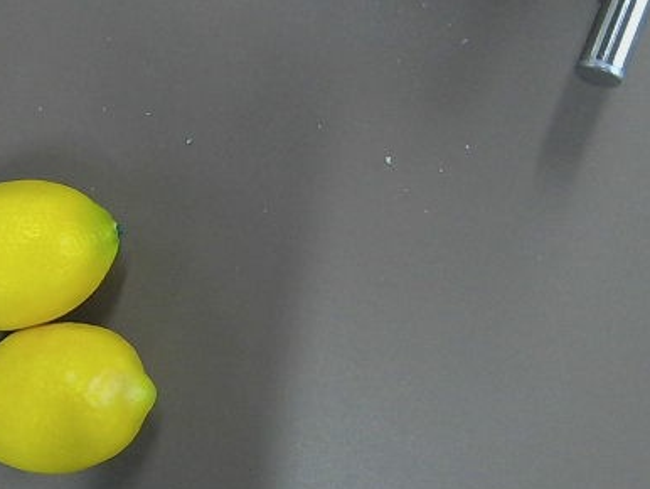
<question>Tell me the distance from the viewpoint to the spot at column 361, row 107.</question>
<answer>~371 millimeters.</answer>
<question>Depth of the lemons at column 17, row 253 from the viewer?</question>
<answer>~327 millimeters.</answer>
<question>Distance of the spot at column 504, row 135 from the lens?</question>
<answer>~368 millimeters.</answer>
<question>In this picture, how far from the camera is the spot at column 100, row 439?</question>
<answer>~333 millimeters.</answer>
<question>What is the distance between the camera and the spot at column 297, row 86?</question>
<answer>~372 millimeters.</answer>
<question>Estimate depth: the spot at column 315, row 199.</question>
<answer>~374 millimeters.</answer>
<question>Tell me how far into the scene the spot at column 150, row 474 sits, measured from the camera.</question>
<answer>~385 millimeters.</answer>
